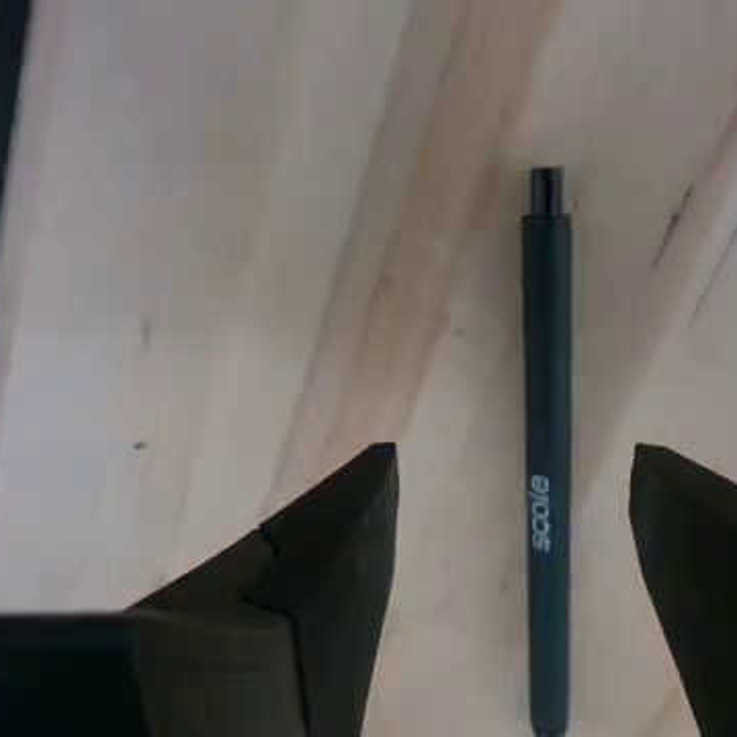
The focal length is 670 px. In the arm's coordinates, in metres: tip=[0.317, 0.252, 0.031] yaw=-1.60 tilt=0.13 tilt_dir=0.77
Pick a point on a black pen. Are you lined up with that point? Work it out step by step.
Black pen: pixel (547, 439)
Where the gripper would land: (529, 408)
Error right in the picture ≈ 0.004 m
Error up in the picture ≈ -0.007 m
Picture right, in the arm's axes = (cos(yaw), sin(yaw)) = (cos(-1.60), sin(-1.60)) = (-0.029, -1.000)
Picture up, in the arm's axes = (-sin(yaw), cos(yaw)) = (1.000, -0.029)
Move = error right × picture right + error up × picture up = 0.004 × (-0.029, -1.000) + (-0.007) × (1.000, -0.029) = (-0.007, -0.004) m
New position = tip + move = (0.317, 0.252) + (-0.007, -0.004) = (0.310, 0.248) m
Length of the move = √((-0.007)² + (-0.004)²) = 0.008 m
Lined up (within 0.02 m)? 0.008 < 0.02, so yes
